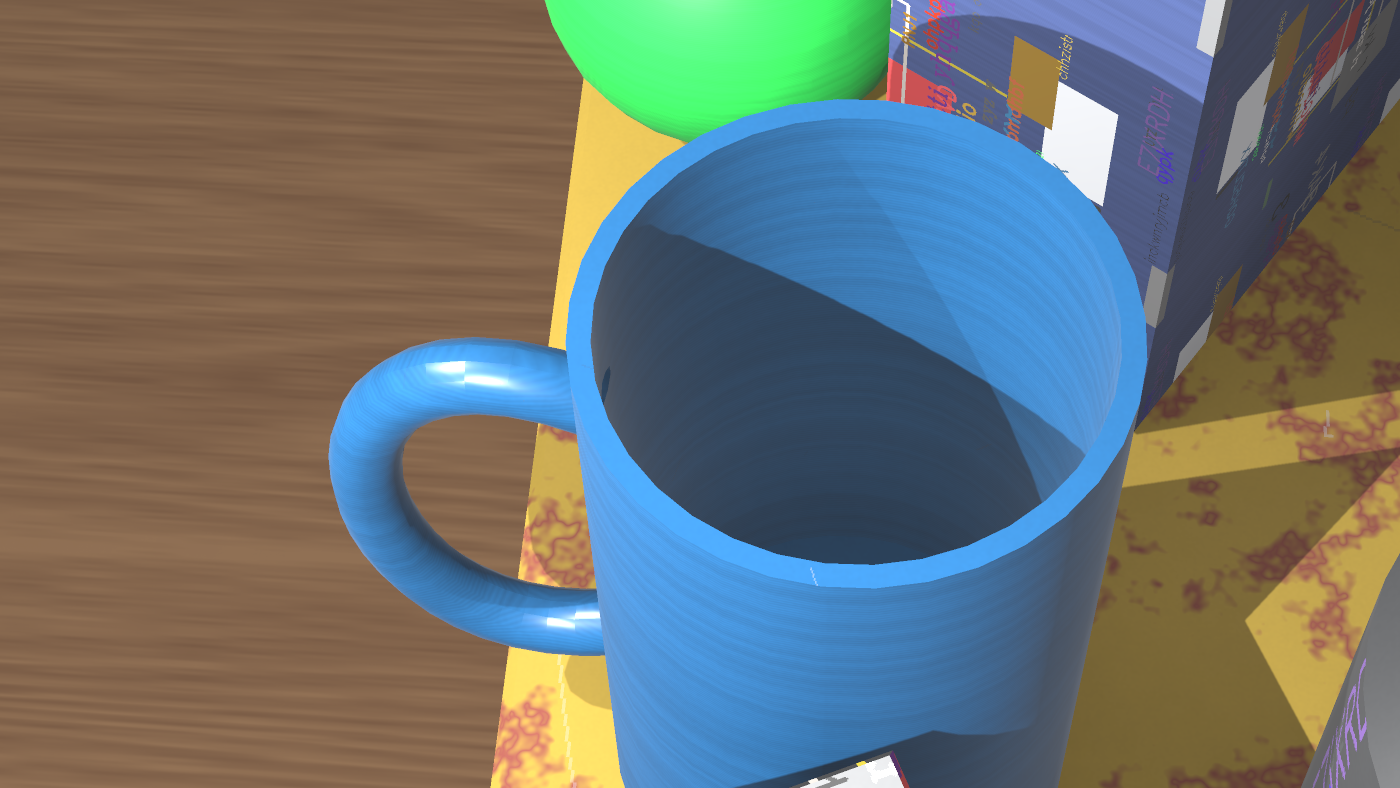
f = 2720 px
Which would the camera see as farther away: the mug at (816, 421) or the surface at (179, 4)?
the surface at (179, 4)
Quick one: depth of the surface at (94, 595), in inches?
approx. 47.8 inches
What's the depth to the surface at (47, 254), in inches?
approx. 51.7 inches
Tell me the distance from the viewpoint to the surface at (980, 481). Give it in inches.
approx. 16.0 inches
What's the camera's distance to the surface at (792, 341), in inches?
approx. 15.2 inches
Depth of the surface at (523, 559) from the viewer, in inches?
approx. 17.4 inches
